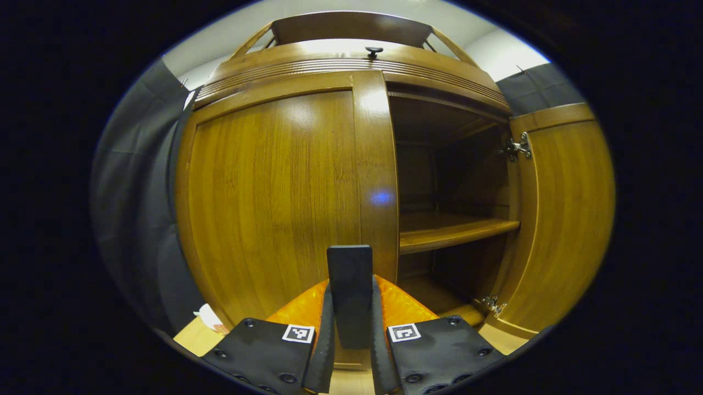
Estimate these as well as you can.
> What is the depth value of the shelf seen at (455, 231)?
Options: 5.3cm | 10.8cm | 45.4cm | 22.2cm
22.2cm
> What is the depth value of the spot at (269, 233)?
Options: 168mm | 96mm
168mm
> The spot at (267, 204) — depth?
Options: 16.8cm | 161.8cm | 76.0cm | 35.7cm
16.8cm
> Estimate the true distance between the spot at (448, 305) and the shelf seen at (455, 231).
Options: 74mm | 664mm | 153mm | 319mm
319mm
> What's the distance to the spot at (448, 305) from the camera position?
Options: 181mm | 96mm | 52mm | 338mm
338mm
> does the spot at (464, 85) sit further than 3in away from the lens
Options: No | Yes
Yes
